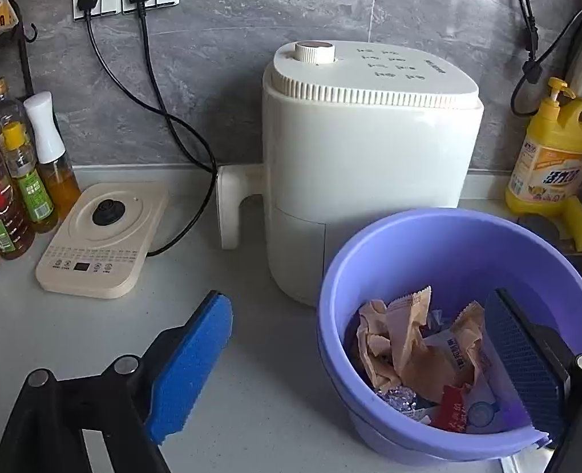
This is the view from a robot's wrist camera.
Q1. Range to the purple bucket seen at column 460, row 244? Report lengths in centimeters. Roughly is fine. Return JSON.
A1. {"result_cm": 27}

Q2. What is the depth value of the white appliance seen at column 374, row 152? Report lengths in centimeters. Roughly is fine. Return JSON.
A2. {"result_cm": 26}

Q3. From the purple bucket seen at column 460, row 244, how far is the grey countertop seen at column 271, row 460? Report lengths in centimeters. Roughly is fine. Return JSON.
A3. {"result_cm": 26}

Q4. How far is the induction plate seen at column 100, row 238 from where the picture was taken? Report lengths in centimeters. Roughly is fine. Return JSON.
A4. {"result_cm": 45}

Q5. How far away does the grey countertop seen at column 271, row 460 sit from the point where this was shot? Report lengths in centimeters. Roughly is fine. Return JSON.
A5. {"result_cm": 27}

Q6. How far away does pixel column 451, row 128 sit from the point where this was shot? Report lengths in centimeters. Roughly is fine. Return JSON.
A6. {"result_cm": 25}

Q7. Could you figure out which of pixel column 494, row 63 and pixel column 469, row 400 is farther away? Return JSON.
A7. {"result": "pixel column 494, row 63"}

Q8. Now find how far pixel column 451, row 128 is from the induction plate seen at column 100, row 238. Report lengths in centimeters. Roughly is fine. Return JSON.
A8. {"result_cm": 46}

